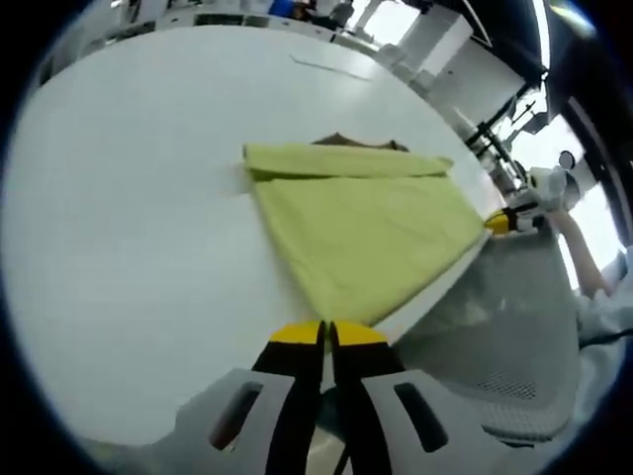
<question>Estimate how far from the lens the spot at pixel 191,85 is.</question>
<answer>21.0 cm</answer>
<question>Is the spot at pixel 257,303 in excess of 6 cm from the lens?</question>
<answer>Yes</answer>
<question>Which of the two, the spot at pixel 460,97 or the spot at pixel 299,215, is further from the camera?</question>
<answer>The spot at pixel 460,97</answer>
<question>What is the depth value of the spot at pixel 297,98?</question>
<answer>28.4 cm</answer>
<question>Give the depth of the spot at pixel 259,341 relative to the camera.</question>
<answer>11.7 cm</answer>
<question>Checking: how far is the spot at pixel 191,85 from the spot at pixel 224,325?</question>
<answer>32.8 cm</answer>
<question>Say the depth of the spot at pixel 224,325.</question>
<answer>11.2 cm</answer>
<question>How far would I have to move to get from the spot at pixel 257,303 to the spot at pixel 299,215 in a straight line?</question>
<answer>7.7 cm</answer>
